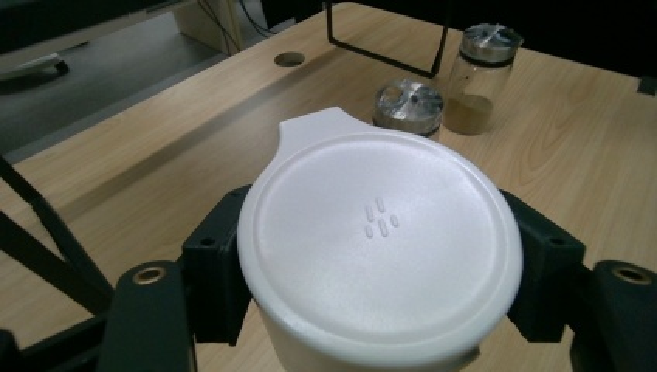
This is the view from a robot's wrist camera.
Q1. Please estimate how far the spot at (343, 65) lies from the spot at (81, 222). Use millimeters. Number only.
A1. 474

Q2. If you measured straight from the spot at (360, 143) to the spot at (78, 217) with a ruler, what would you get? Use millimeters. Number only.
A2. 434

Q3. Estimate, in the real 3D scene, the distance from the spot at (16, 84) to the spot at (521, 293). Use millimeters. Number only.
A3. 2452

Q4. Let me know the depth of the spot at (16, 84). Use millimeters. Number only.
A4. 1764

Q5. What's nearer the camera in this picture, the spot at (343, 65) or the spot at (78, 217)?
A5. spot at (78, 217)

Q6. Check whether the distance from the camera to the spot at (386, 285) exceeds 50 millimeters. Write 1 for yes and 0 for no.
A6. 1

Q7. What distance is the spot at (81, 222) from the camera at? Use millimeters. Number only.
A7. 397

